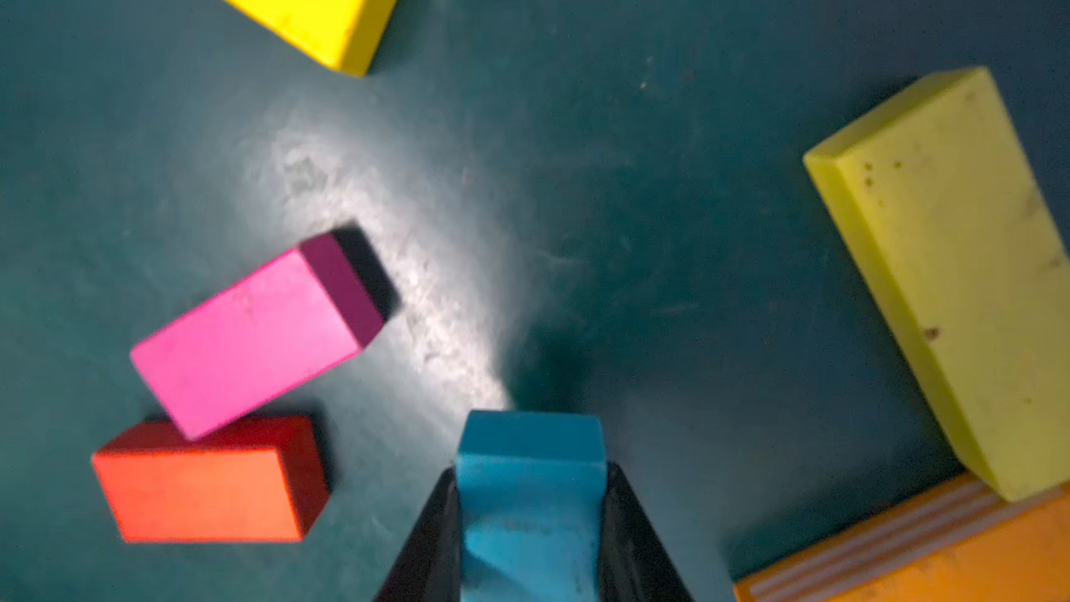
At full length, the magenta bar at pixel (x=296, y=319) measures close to 0.064 m.
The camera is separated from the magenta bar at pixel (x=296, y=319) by 0.103 m.
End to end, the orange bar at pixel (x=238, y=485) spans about 0.064 m.
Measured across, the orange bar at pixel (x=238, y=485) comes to 0.031 m.
